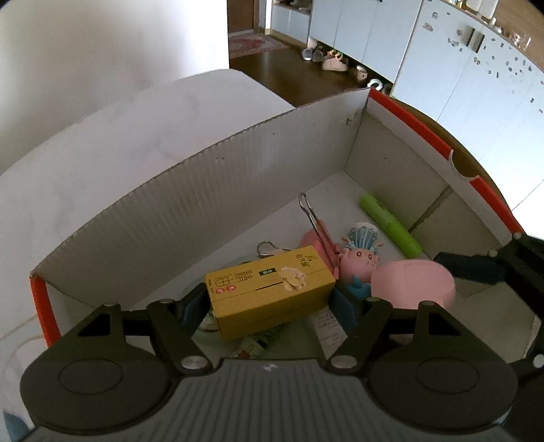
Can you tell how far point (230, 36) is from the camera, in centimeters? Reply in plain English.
Close to 207.1 cm.
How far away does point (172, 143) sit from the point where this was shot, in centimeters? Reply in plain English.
It's about 29.0 cm away.
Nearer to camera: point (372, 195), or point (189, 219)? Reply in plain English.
Point (189, 219) is nearer.
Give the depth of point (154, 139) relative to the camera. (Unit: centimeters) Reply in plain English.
Around 29.2 cm.
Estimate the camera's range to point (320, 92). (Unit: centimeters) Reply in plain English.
Depth: 159.4 cm.
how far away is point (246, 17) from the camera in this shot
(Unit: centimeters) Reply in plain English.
I'd estimate 202.9 cm.
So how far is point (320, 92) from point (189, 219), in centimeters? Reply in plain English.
Around 174.5 cm, point to point.
